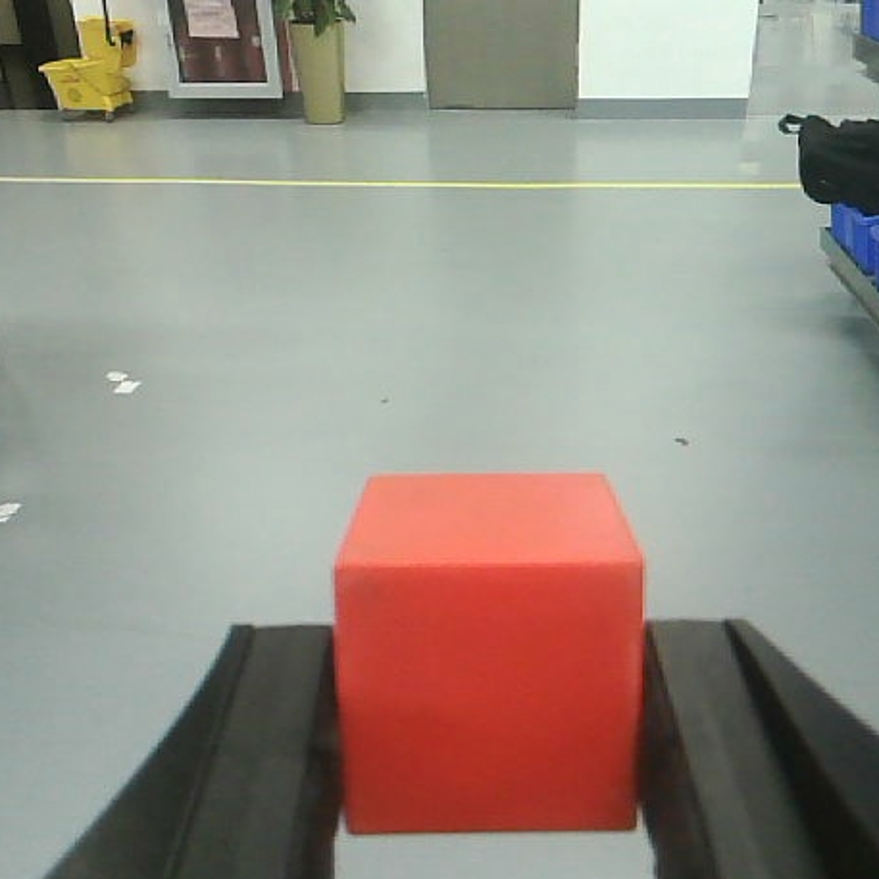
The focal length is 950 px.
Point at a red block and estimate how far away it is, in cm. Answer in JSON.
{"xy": [489, 635], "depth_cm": 10.6}
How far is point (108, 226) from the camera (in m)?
3.643
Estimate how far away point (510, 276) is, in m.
3.064
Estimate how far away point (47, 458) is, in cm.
210.6
